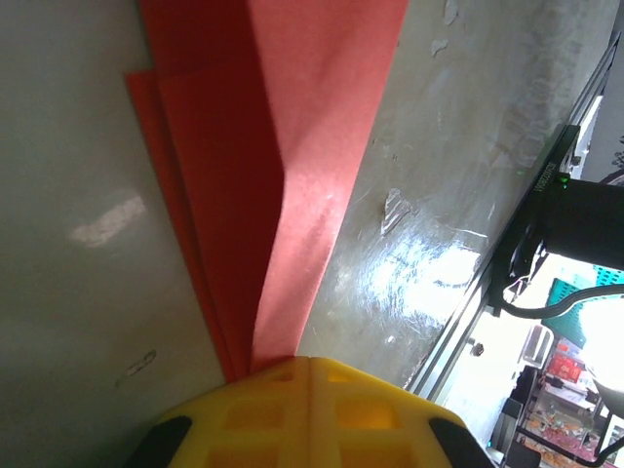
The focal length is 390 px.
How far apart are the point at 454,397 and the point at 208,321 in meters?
0.271

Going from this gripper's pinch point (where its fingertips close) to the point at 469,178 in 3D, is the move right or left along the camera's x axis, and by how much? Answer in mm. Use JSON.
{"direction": "right", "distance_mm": 69}

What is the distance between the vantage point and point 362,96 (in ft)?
0.211

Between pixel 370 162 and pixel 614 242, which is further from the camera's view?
pixel 614 242

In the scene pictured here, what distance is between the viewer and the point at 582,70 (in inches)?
12.63

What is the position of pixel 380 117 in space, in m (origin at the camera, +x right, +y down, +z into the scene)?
(0.018, -0.029, 0.093)

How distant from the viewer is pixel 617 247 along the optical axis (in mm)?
263

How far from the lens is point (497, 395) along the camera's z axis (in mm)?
532

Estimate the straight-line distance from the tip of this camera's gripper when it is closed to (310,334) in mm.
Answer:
10

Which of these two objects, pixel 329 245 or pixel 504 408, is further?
pixel 504 408

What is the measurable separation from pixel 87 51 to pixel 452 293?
0.619 ft

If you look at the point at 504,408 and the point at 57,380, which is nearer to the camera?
the point at 57,380

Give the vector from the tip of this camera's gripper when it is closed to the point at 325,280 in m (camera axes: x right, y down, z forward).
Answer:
(0.004, -0.024, 0.001)

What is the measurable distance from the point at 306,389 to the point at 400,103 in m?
0.073

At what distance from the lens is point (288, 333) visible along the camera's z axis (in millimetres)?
80

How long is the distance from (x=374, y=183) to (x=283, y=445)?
0.066 m

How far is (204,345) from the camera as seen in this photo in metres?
0.069

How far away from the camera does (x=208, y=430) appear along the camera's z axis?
6.1 centimetres

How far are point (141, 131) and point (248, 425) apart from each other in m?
0.057

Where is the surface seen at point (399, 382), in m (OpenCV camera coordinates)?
(0.041, 0.063, 0.166)

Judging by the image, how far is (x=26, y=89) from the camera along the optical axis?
1.53 inches

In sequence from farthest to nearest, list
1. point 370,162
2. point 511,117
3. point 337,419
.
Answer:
point 511,117 > point 370,162 > point 337,419

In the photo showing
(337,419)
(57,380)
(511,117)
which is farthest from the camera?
(511,117)

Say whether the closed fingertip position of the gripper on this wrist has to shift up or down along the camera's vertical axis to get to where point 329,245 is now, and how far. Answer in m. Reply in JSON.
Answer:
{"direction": "up", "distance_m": 0.033}

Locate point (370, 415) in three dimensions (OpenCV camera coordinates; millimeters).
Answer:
(12, 34, 73)

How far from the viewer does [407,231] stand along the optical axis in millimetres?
126

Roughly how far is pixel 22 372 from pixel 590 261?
34.4 cm
